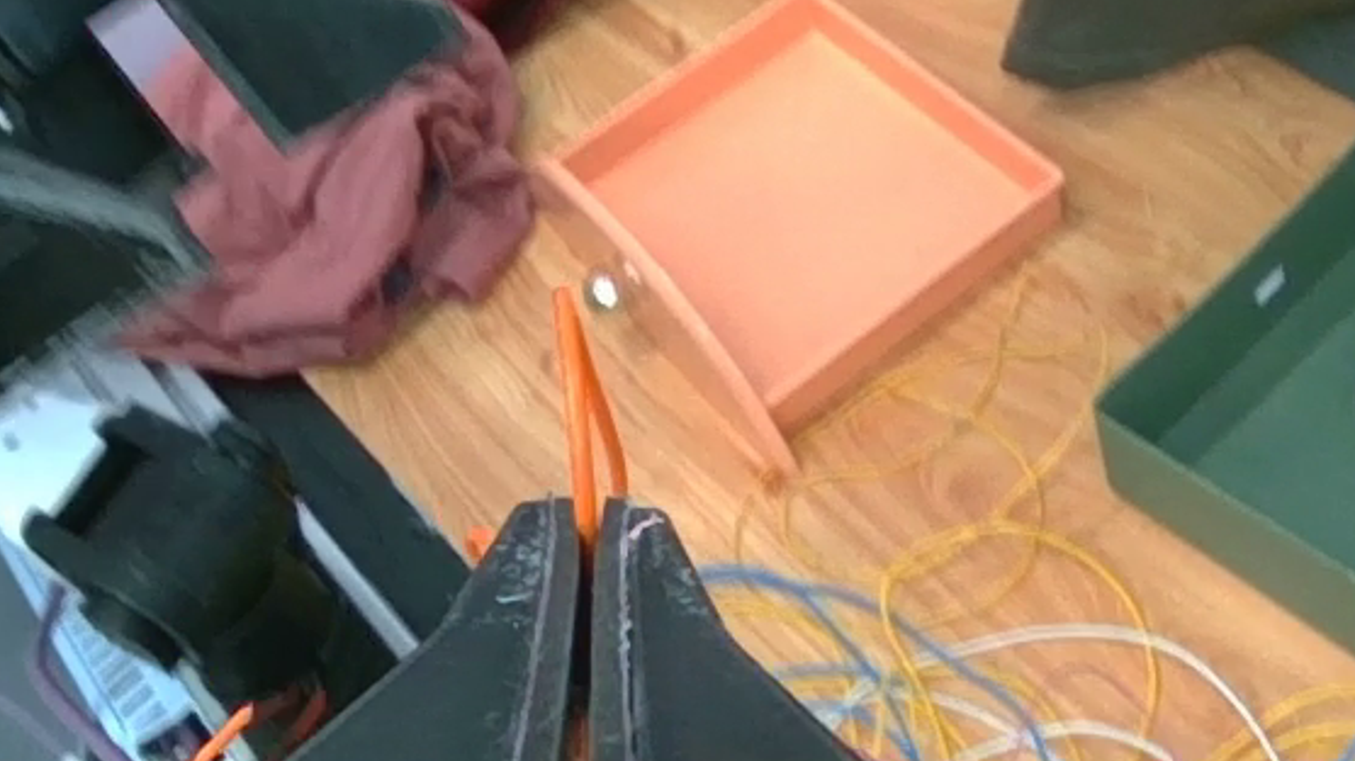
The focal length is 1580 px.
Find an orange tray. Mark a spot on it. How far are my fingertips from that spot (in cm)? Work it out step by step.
Where the fingertips would meet: at (571, 544), depth: about 14.9 cm
Orange tray: at (799, 195), depth: about 72.7 cm
Forward = object depth - fingertip depth = 72.7 - 14.9 = 57.8 cm
Right of the fingertips: about 10.3 cm
Down from the fingertips: about -9.5 cm
Straight-line distance = sqrt(forward^2 + right^2 + down^2) = sqrt(57.8^2 + 10.3^2 + (-9.5)^2) = 59.5 cm
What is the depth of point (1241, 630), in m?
0.550
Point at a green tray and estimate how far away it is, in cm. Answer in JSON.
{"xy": [1232, 421], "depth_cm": 59.4}
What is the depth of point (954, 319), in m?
0.663
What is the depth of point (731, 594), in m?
0.627
